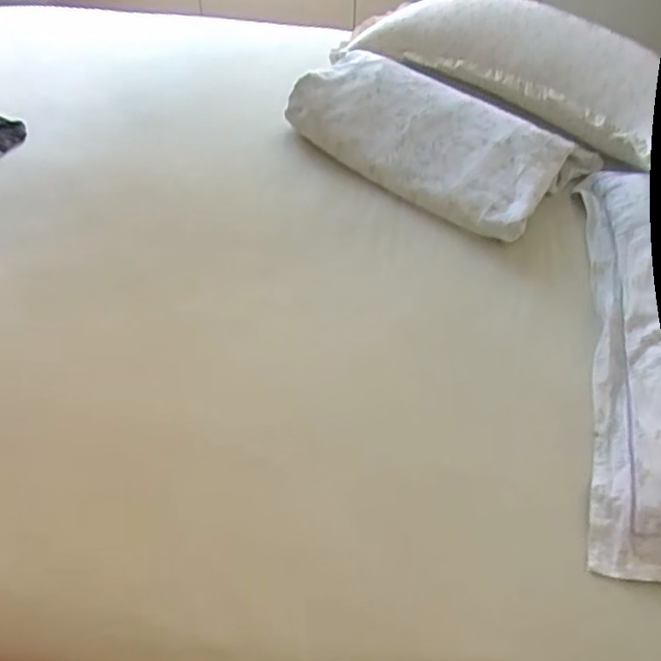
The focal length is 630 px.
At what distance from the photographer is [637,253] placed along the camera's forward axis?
1014 millimetres

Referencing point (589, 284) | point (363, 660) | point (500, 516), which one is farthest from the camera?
point (589, 284)

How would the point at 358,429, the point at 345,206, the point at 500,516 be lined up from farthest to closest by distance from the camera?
the point at 345,206, the point at 358,429, the point at 500,516

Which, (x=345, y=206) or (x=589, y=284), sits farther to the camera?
(x=345, y=206)

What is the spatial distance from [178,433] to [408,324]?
1.293 ft

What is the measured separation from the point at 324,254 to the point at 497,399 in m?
0.50

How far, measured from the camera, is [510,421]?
84.2 cm

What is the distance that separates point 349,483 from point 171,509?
0.727 ft

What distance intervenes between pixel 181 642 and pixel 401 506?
0.29 metres

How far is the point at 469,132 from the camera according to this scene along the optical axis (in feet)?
3.78

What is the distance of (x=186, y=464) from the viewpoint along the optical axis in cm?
83.9

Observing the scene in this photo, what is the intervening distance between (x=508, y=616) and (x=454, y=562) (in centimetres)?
7.9

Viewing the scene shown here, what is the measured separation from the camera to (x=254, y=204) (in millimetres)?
1283

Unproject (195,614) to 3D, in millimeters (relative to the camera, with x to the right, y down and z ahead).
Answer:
(-147, 310, 688)

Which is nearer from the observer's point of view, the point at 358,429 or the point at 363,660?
the point at 363,660

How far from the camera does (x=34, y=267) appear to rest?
1.13 metres

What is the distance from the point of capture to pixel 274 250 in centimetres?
124.9

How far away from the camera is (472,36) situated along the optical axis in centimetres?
123.2

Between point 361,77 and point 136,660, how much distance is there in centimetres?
105.6

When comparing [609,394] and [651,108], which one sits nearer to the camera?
[609,394]

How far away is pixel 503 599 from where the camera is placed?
0.70 meters

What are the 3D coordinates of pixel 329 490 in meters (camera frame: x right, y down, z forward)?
(-0.002, 0.200, 0.787)

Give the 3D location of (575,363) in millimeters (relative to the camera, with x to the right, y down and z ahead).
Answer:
(349, 47, 900)
